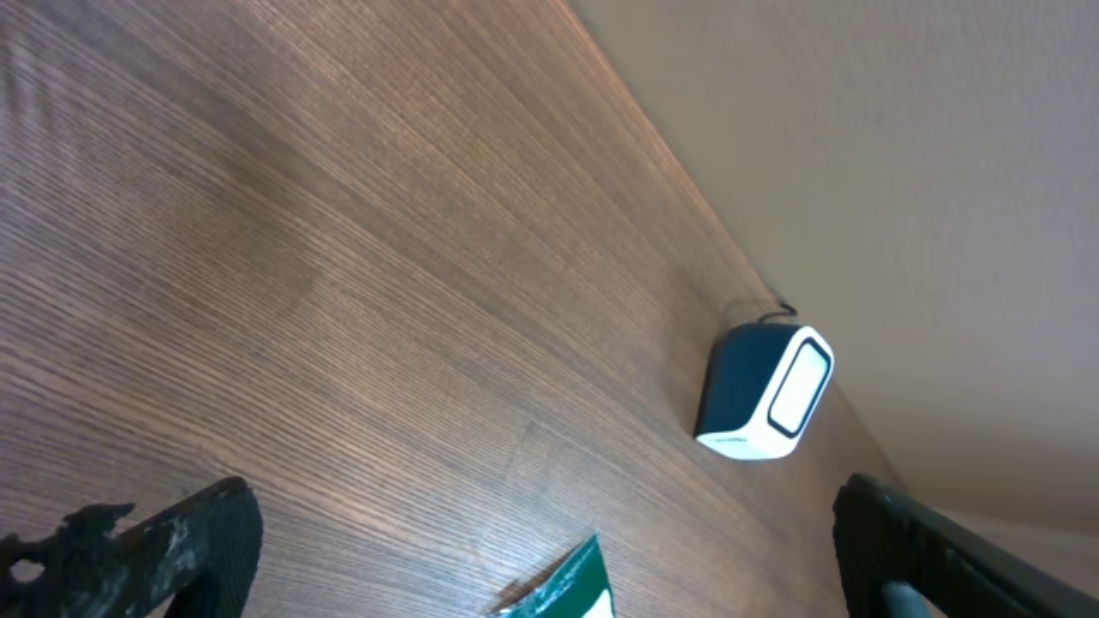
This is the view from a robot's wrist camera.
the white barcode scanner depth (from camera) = 45.8 centimetres
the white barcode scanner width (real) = 10.4 centimetres
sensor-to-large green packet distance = 37.3 centimetres
